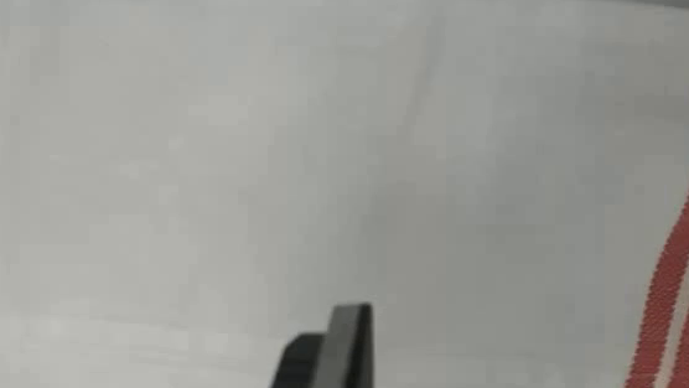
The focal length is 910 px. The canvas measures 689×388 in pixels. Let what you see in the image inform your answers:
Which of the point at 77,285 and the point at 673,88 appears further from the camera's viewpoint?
the point at 77,285

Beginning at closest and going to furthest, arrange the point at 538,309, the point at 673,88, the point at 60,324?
the point at 673,88
the point at 538,309
the point at 60,324

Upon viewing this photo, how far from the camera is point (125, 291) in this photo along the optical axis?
34.6cm

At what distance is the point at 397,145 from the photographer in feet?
1.025

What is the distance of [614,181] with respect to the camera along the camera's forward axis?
301 millimetres

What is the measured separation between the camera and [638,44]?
0.288 meters

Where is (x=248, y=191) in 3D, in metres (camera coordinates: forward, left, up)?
(0.327, 0.033, 0.001)

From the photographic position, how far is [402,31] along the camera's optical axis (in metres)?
0.302

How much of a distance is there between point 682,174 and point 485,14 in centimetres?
8.5

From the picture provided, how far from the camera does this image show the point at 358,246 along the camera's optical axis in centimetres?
32.5

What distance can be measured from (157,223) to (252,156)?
4.4 centimetres

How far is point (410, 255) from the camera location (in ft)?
1.058

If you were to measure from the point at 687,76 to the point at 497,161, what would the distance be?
6.8 cm

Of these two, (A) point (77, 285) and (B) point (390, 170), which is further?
(A) point (77, 285)

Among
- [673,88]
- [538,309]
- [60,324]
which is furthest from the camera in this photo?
[60,324]

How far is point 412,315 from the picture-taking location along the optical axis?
0.328 m

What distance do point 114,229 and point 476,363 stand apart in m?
0.140

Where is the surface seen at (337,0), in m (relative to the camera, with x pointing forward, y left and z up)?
(0.304, 0.002, 0.063)

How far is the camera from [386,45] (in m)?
0.304

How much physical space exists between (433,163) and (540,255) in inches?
1.98

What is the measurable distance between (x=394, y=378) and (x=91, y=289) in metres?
0.117

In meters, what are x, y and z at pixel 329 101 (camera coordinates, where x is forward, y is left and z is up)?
(0.313, 0.005, 0.031)
